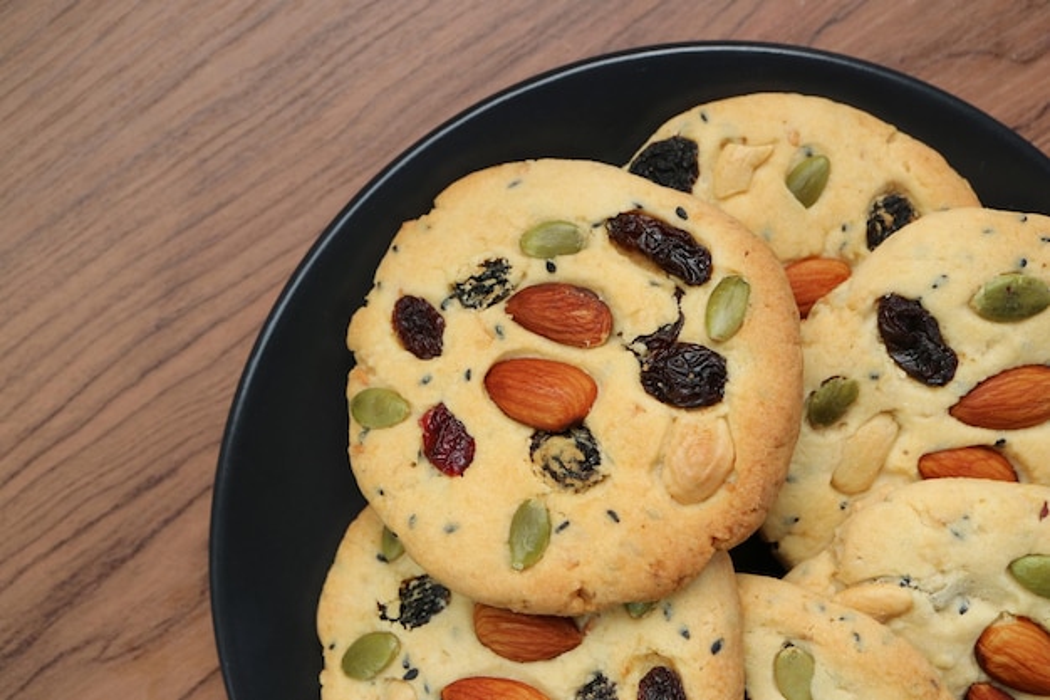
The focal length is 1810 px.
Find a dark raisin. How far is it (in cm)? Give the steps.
Position in the image: (680, 368)
Edge pixels: (638, 336), (720, 400)
Size in the image = sqrt((720 - 638)^2 + (400 - 336)^2) = 104 px
Real size: about 2.0 cm
Depth = focal length * real size / size in the image = 1810 * 2.0 / 104 = 34.8 cm
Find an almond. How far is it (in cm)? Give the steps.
Position in the image: (540, 391)
Edge pixels: (485, 380), (592, 403)
Size in the image = sqrt((592 - 485)^2 + (403 - 380)^2) = 109 px
Real size: about 2.2 cm
Depth = focal length * real size / size in the image = 1810 * 2.2 / 109 = 36.5 cm
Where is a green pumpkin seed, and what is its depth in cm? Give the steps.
Position in the image: (529, 534)
Edge pixels: (520, 569), (535, 499)
Size in the image = sqrt((535 - 520)^2 + (569 - 499)^2) = 72 px
Real size: about 1.4 cm
Depth = focal length * real size / size in the image = 1810 * 1.4 / 72 = 35.2 cm
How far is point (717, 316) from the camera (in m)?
0.356
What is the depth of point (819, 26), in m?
0.427
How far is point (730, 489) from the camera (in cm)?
35.0
